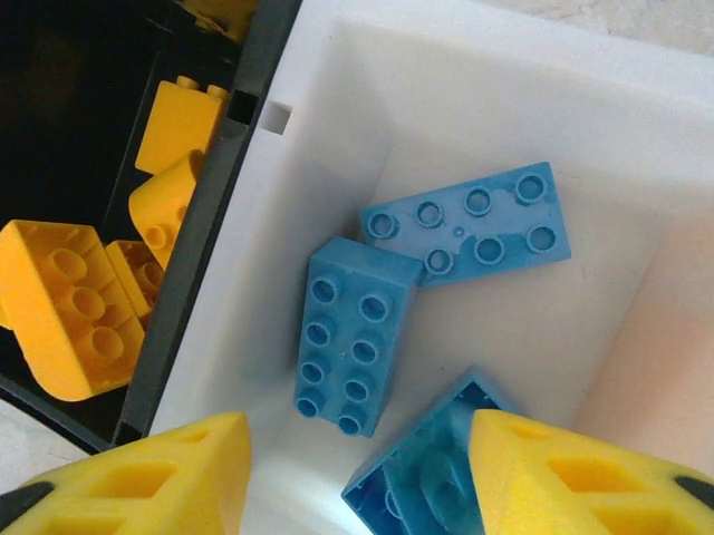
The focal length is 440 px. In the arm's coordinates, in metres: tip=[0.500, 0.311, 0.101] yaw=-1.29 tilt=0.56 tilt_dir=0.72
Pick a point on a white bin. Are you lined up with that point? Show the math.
White bin: at (368, 67)
Spot straight below the gripper: (410, 367)
Gap right in the image ≈ 0.000 m
Gap up in the image ≈ 0.085 m
Image right, in the arm's axes = (cos(yaw), sin(yaw)) = (cos(-1.29), sin(-1.29)) = (0.277, -0.961)
Image up, in the arm's axes = (-sin(yaw), cos(yaw)) = (0.961, 0.277)
Move = gap right × image right + gap up × image up = 0.000 × (0.277, -0.961) + 0.085 × (0.961, 0.277) = (0.082, 0.024) m
Goal = tip + move = (0.500, 0.311) + (0.082, 0.024) = (0.582, 0.335) m
Distance to move = √(0.082² + 0.024²) = 0.085 m
Lined up (within 0.02 m)? 0.085 ≥ 0.02, so no
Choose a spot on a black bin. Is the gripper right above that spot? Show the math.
Black bin: at (191, 237)
Spot straight below the gripper: (410, 367)
Gap right in the image ≈ -0.042 m
Gap up in the image ≈ 0.043 m
Image right, in the arm's axes = (cos(yaw), sin(yaw)) = (cos(-1.29), sin(-1.29)) = (0.277, -0.961)
Image up, in the arm's axes = (-sin(yaw), cos(yaw)) = (0.961, 0.277)
Move = gap right × image right + gap up × image up = -0.042 × (0.277, -0.961) + 0.043 × (0.961, 0.277) = (0.030, 0.052) m
Goal = tip + move = (0.500, 0.311) + (0.030, 0.052) = (0.530, 0.363) m
Distance to move = √(0.030² + 0.052²) = 0.060 m
Lined up (within 0.02 m)? 0.060 ≥ 0.02, so no
